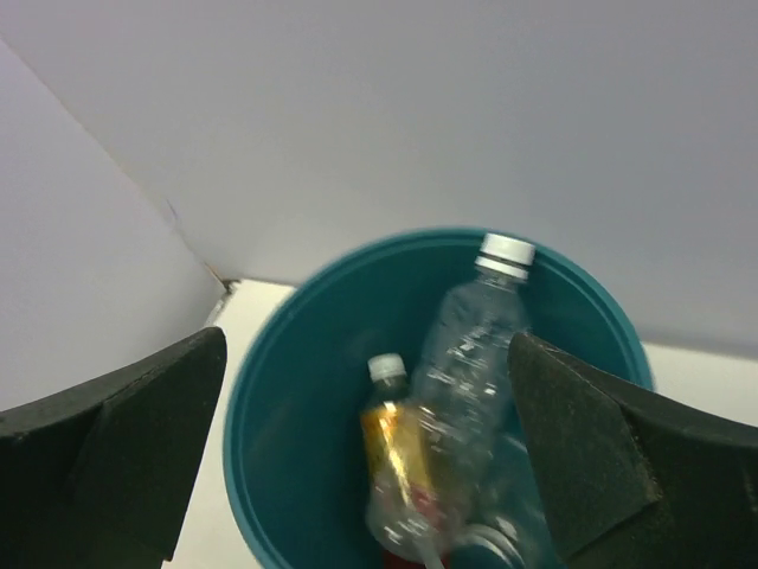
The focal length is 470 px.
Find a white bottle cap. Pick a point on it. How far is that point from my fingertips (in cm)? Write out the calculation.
Where the fingertips would meet: at (367, 341), depth ≈ 14.9 cm
White bottle cap: at (385, 366), depth ≈ 39.7 cm
Ahead = object depth − fingertip depth = 39.7 − 14.9 = 24.8 cm
Right of the fingertips ≈ 1.1 cm
Down from the fingertips ≈ 5.3 cm
Total distance = √(ahead² + right² + down²) = √(24.8² + 1.1² + 5.3²) = 25.4 cm
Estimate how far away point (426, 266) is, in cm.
34.7
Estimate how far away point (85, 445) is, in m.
0.08
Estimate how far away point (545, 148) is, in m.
0.38
